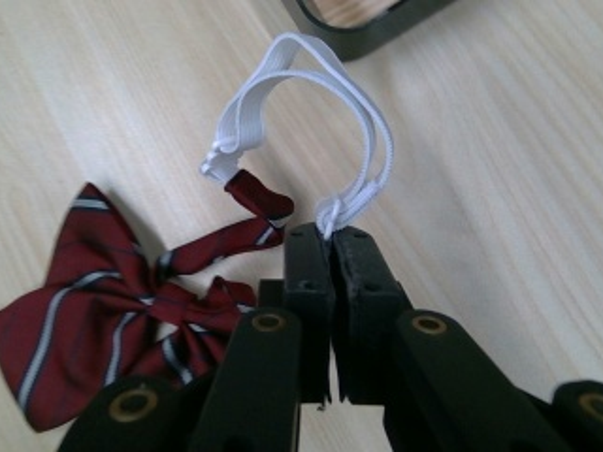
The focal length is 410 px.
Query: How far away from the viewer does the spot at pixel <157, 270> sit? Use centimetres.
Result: I'd say 17.8 centimetres.
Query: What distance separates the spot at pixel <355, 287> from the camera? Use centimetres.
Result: I'd estimate 8.0 centimetres.
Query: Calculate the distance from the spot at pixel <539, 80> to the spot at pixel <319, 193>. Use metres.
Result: The distance is about 0.108 metres.
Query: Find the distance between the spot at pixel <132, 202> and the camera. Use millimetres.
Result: Somewhere near 191 millimetres.
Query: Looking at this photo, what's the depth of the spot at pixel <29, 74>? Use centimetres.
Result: Around 19.6 centimetres.
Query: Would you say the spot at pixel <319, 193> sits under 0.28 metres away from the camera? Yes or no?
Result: yes
